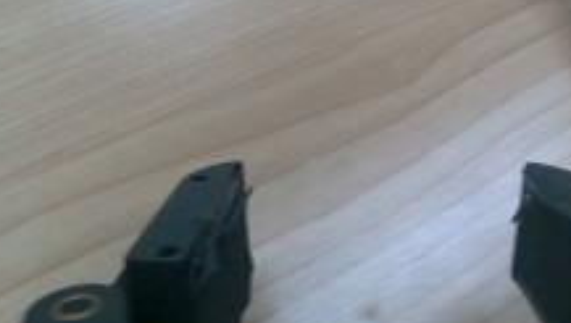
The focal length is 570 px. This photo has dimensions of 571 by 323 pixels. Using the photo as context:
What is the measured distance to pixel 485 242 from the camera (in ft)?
0.404

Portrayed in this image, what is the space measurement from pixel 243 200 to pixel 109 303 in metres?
0.032

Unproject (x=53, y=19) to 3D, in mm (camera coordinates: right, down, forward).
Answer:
(-62, -38, 165)

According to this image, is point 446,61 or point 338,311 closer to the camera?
point 338,311

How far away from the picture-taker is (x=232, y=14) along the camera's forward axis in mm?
163

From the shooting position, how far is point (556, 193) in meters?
0.087

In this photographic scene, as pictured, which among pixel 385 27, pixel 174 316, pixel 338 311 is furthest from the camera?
pixel 385 27

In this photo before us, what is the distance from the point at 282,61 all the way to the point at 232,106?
0.062 ft

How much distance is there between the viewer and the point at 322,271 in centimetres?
12.2

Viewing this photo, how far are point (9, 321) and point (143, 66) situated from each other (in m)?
0.069

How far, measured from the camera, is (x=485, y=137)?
0.138m

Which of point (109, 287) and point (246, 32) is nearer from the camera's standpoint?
point (109, 287)

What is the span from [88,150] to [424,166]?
8.0 cm

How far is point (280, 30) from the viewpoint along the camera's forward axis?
15.9cm

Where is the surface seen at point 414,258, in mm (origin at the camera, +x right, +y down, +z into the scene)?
(28, 21, 122)

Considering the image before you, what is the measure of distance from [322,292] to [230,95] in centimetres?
5.7

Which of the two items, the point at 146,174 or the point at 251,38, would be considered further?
the point at 251,38

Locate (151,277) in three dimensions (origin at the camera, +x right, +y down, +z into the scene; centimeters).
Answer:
(-1.7, 1.5, 7.4)

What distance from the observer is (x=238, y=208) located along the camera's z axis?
0.314 feet

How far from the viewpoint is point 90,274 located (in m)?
0.125

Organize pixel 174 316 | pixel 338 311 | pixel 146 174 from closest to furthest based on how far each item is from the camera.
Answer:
pixel 174 316 < pixel 338 311 < pixel 146 174

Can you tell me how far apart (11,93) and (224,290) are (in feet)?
0.313

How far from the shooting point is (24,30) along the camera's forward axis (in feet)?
0.537
